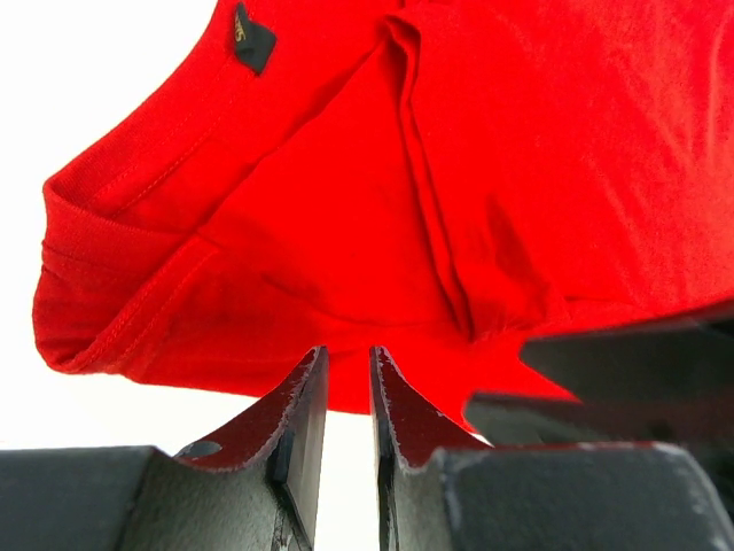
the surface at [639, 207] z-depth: 29 centimeters
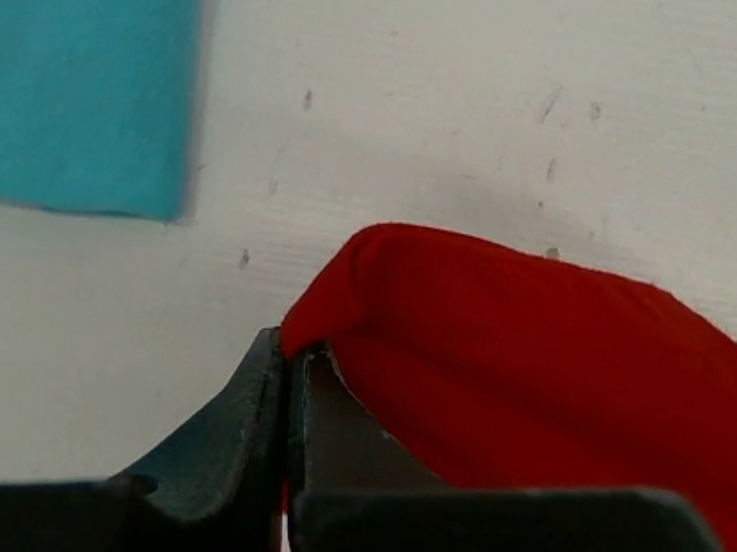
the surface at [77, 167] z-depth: 24 centimeters
